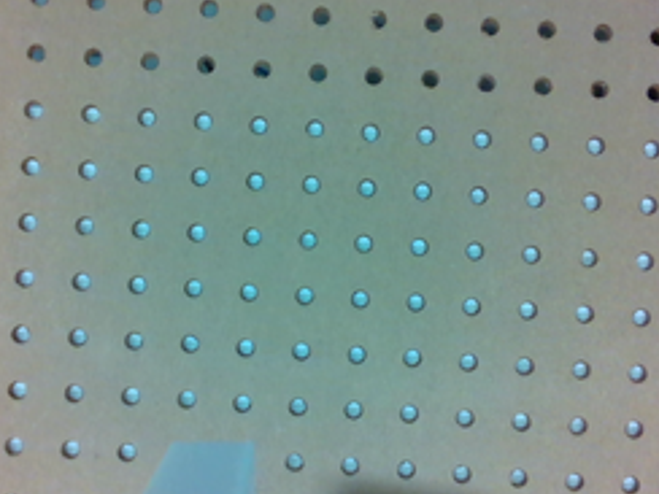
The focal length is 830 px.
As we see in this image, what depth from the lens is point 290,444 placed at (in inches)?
14.61

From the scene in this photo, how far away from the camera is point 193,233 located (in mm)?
371

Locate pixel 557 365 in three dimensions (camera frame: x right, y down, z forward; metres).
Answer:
(0.102, 0.053, 0.377)

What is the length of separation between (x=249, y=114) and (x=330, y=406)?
136 mm

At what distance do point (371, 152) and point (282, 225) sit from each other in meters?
0.052

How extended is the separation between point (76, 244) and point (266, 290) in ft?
0.286

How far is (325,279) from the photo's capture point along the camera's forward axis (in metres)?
0.372

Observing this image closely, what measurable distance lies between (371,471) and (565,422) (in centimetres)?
9.0

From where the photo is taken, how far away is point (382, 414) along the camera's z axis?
37.3 centimetres

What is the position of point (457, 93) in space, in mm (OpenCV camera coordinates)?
(57, -69, 376)

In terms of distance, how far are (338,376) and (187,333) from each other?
0.071 metres

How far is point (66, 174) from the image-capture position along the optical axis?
367 millimetres

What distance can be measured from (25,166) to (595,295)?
261 mm

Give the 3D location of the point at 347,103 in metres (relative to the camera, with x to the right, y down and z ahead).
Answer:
(0.008, -0.064, 0.373)

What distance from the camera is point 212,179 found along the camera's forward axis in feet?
1.214

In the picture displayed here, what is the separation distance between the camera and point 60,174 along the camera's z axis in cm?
36.7

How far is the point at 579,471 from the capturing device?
378 mm

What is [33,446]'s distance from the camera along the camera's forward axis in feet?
1.200
